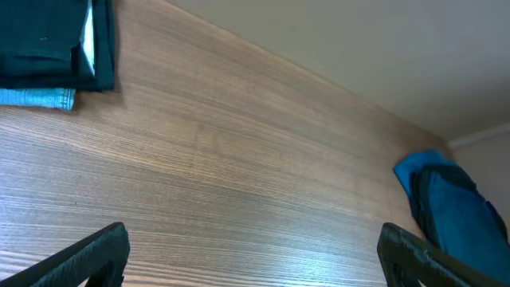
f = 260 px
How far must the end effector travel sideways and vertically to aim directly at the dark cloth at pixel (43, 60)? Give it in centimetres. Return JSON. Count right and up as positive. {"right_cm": -23.5, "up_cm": 3.0}
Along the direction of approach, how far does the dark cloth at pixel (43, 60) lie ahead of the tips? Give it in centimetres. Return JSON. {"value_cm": 22.3}
